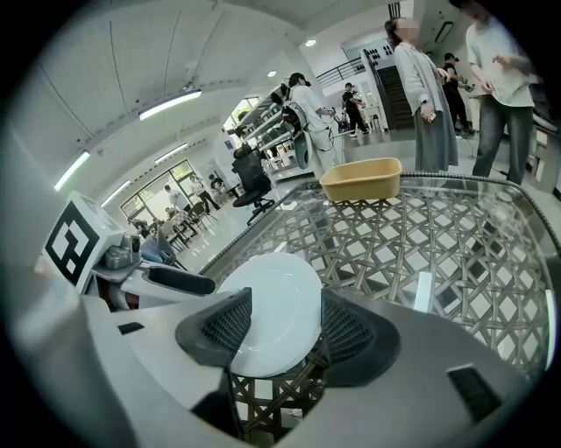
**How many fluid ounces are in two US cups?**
16 fluid ounces

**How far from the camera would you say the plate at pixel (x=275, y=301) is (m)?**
About 0.13 m

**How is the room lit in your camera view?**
The room is brightly lit, with ceiling lights and daylight coming through the windows.

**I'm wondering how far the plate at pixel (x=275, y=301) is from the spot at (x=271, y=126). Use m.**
About 3.36 m

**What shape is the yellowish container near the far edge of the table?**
Rectangular with rounded corners

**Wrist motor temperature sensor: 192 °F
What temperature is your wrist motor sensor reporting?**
My wrist motor sensor is reporting 192 °F.

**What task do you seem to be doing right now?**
Picking up or placing a white plate

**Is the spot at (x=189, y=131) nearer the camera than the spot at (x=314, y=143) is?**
No

